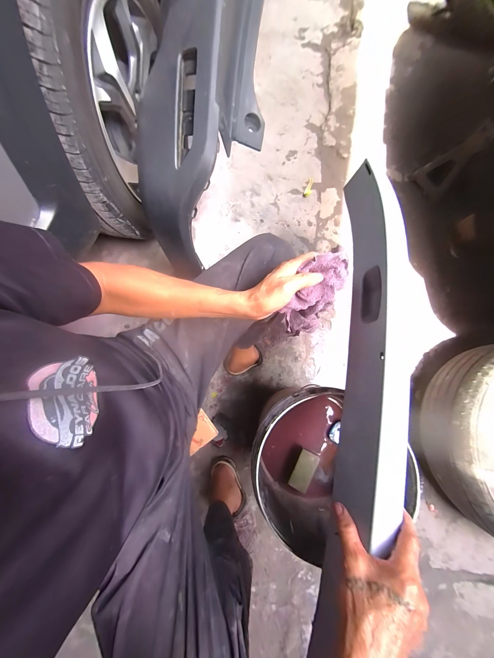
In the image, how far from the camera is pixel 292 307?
37.6 cm

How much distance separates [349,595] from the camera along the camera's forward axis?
0.781 feet

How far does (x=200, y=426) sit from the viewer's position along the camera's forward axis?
55.7cm

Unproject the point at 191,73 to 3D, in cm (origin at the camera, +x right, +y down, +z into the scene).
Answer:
(-11.0, -50.5, 42.4)

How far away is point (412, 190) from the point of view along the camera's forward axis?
36.37 inches

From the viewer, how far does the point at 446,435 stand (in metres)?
0.637

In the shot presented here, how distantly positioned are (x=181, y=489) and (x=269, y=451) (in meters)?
0.257

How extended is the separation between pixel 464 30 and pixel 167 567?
2294 mm

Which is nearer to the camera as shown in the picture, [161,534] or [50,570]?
[50,570]

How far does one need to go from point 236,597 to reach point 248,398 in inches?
18.25

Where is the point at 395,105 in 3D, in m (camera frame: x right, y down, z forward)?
(0.669, -1.008, 0.970)

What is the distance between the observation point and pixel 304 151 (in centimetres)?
97.2

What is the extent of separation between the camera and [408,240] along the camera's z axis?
967mm

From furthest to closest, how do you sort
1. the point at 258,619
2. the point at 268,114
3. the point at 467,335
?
the point at 268,114 > the point at 467,335 > the point at 258,619

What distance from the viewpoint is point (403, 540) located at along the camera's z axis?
260mm

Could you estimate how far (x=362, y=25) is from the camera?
1079 millimetres

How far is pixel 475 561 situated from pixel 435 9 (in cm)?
237.2

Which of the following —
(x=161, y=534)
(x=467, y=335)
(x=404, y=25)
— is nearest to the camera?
(x=161, y=534)

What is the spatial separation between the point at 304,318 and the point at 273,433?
378 mm

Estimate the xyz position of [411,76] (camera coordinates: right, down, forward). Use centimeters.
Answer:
(77.7, -119.3, 101.5)

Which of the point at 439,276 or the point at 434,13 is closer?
the point at 439,276

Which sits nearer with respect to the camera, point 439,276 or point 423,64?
point 439,276

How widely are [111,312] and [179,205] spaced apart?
288mm
